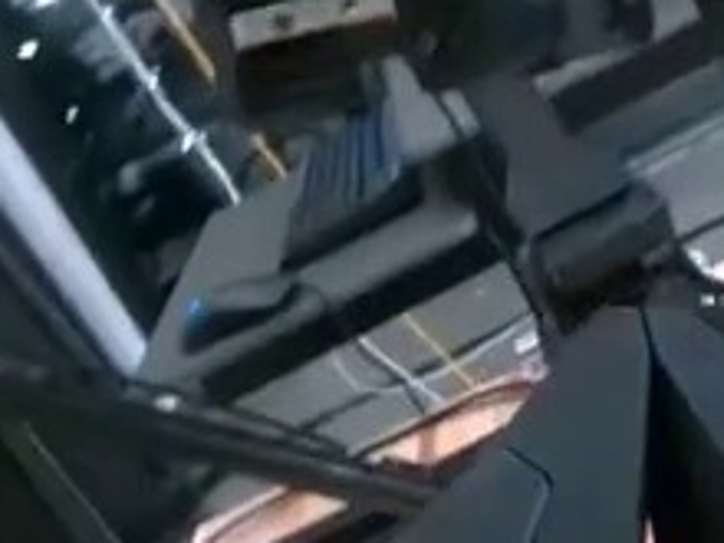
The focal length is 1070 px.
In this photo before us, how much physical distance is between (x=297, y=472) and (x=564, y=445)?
0.565 meters

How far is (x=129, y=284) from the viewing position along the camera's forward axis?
140.09 inches

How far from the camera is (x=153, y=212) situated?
3.576 meters

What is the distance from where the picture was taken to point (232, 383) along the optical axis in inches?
38.79

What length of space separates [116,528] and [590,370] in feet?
2.022

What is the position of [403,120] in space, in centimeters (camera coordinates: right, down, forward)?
(4.5, -15.5, 109.2)

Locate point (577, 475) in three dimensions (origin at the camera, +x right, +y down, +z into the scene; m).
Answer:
(0.014, 0.013, 0.070)

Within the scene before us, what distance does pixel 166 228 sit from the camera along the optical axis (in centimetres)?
359.1

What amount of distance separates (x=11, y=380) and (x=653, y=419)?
1.874ft

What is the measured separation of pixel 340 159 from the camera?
1.288 meters

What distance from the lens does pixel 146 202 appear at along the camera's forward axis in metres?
3.565

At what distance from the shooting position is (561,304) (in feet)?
1.948

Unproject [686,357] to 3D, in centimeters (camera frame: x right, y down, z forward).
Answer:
(2.8, 0.7, 8.9)

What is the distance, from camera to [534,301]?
0.605 m

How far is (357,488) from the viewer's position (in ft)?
2.053

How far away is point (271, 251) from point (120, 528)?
19.34 inches
